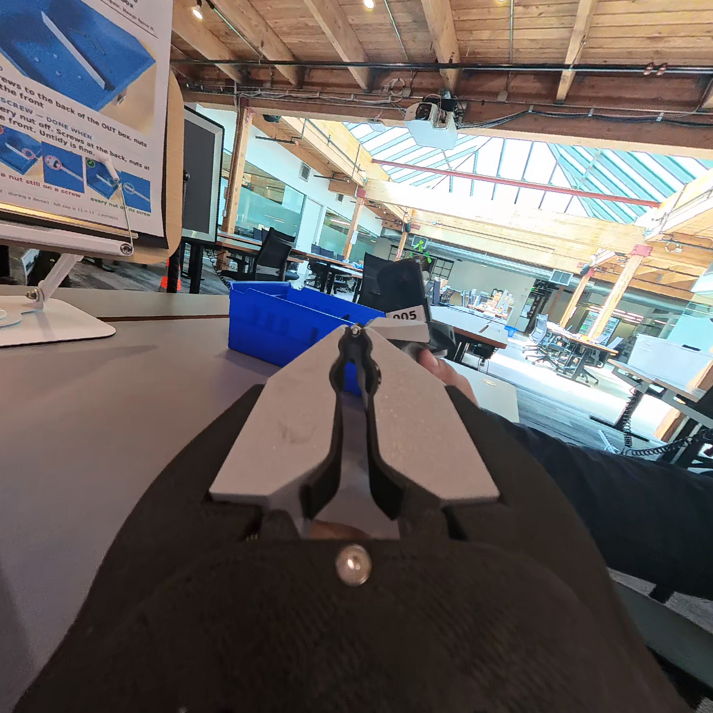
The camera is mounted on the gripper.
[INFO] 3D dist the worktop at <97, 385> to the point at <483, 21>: 4.42 m
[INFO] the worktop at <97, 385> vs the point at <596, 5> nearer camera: the worktop at <97, 385>
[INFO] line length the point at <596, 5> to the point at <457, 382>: 4.13 m
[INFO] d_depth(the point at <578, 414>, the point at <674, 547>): 3.20 m
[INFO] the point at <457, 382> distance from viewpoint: 0.24 m
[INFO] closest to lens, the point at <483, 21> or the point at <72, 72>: the point at <72, 72>
